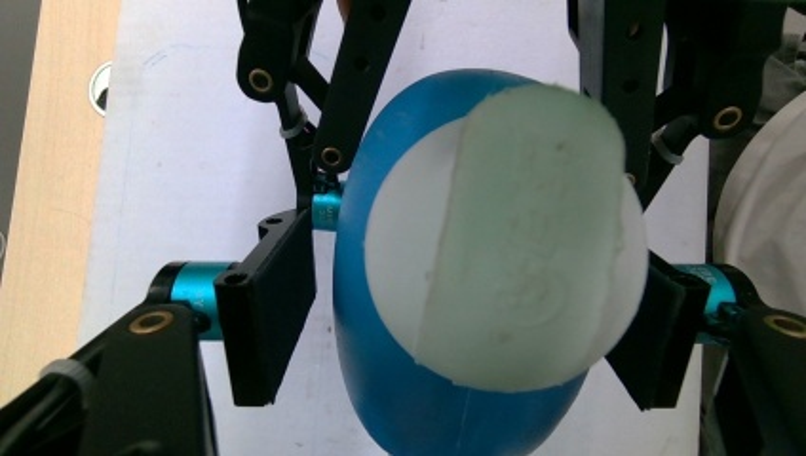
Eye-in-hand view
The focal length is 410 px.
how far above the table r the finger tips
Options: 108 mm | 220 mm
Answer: 220 mm
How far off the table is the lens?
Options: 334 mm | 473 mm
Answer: 334 mm
